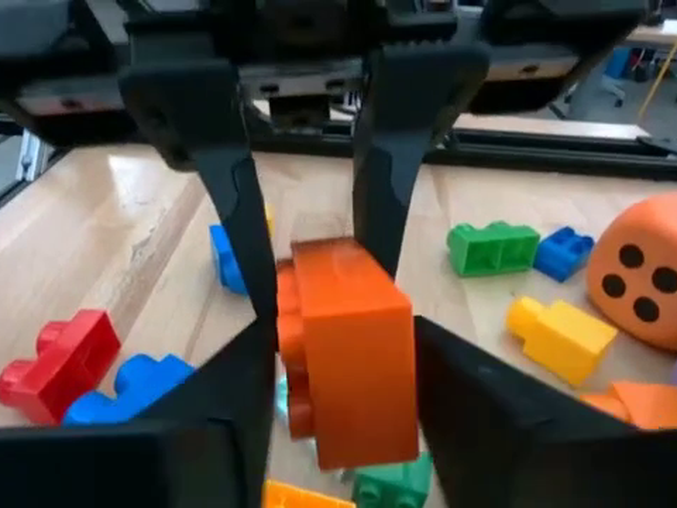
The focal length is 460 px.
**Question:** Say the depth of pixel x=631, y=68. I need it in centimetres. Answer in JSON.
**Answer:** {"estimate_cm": 380.2}

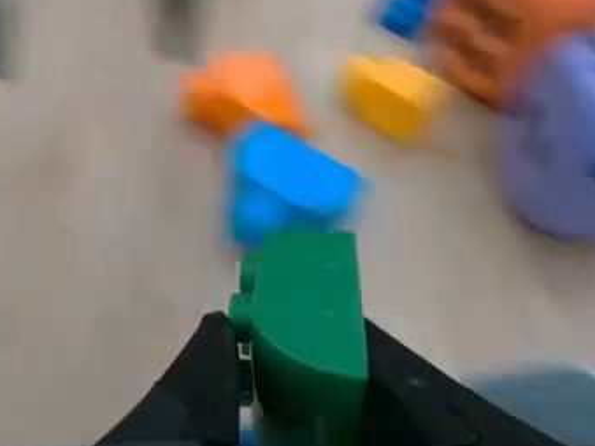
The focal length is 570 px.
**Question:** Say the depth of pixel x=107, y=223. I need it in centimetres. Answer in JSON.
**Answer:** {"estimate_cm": 27.6}

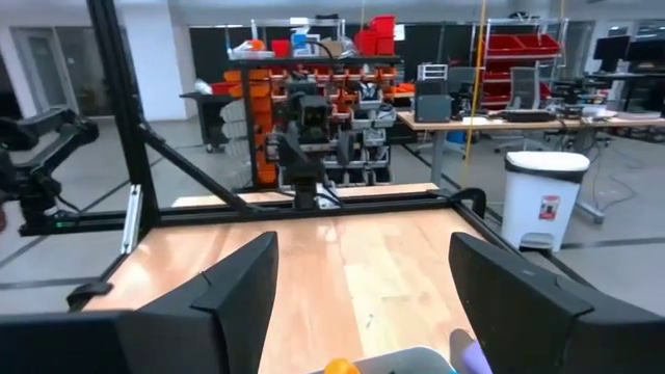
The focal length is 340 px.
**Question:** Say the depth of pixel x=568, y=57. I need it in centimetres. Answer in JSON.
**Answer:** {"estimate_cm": 468.0}

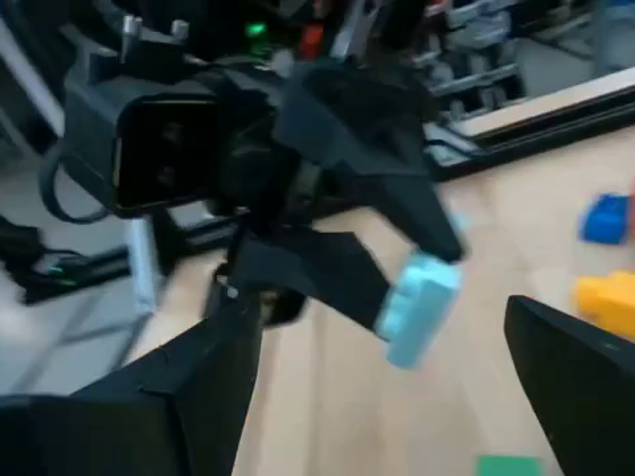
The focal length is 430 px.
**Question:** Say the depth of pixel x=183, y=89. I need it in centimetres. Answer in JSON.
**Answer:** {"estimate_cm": 15.8}

